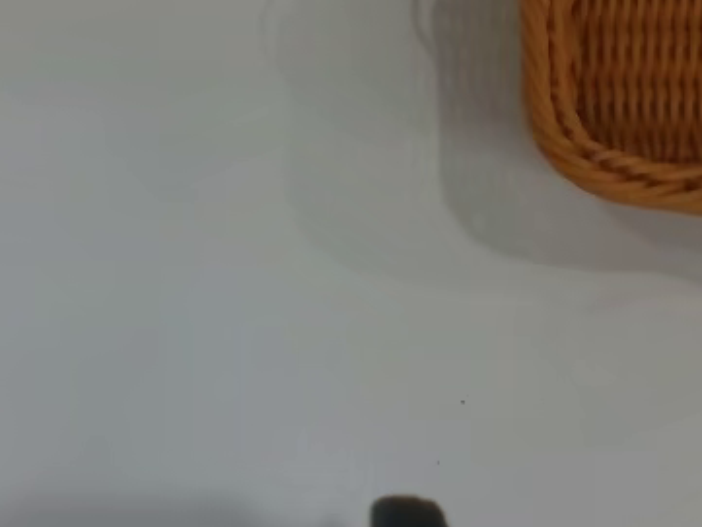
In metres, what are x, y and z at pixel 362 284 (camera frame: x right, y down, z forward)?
(0.005, 0.008, 0.459)

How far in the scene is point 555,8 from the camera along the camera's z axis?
0.393 metres

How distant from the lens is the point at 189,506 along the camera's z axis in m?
0.434

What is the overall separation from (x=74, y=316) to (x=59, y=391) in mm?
29

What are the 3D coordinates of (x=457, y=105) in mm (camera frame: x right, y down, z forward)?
(42, -63, 479)

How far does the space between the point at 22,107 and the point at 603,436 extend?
10.08 inches

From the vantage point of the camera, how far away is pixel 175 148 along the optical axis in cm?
46.1

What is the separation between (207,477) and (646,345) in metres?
0.177

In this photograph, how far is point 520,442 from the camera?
0.454 meters

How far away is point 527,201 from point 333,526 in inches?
5.83

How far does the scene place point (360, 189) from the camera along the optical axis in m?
0.467

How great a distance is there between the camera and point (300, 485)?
1.446 feet

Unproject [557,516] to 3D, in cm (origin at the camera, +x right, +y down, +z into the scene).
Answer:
(7.7, 9.5, 45.0)

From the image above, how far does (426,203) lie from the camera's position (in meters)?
0.469

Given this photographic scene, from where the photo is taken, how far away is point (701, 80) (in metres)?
0.483

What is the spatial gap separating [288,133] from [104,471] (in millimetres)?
148

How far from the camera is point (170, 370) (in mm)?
443

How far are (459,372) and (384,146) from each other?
9.4cm
